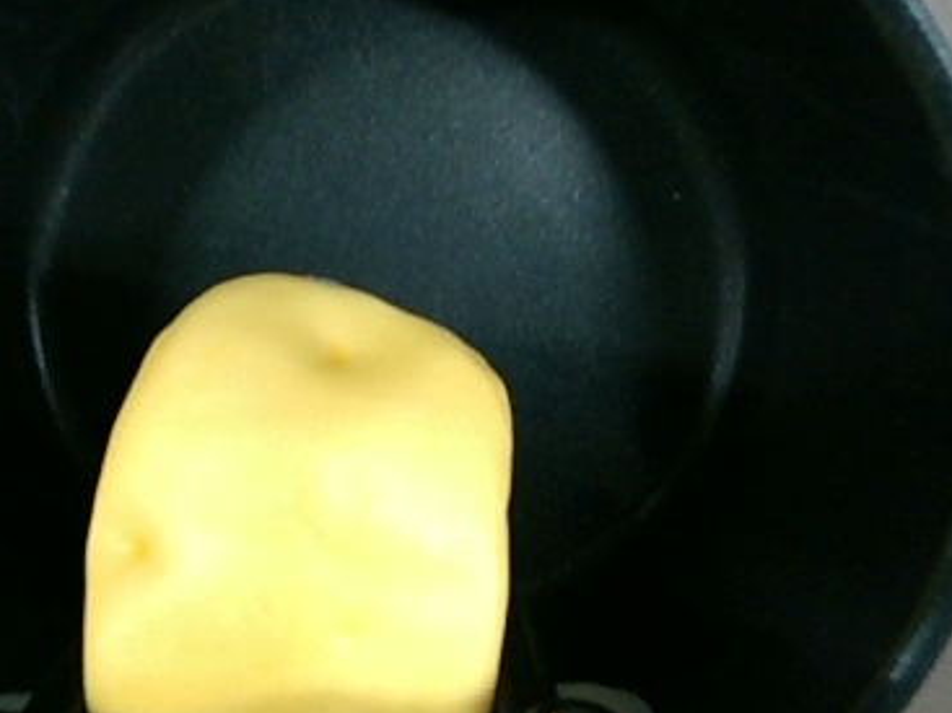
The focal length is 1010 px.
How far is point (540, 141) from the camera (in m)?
0.22
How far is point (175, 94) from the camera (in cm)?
21.9
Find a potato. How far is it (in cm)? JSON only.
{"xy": [299, 535], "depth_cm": 12.0}
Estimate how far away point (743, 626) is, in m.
0.18
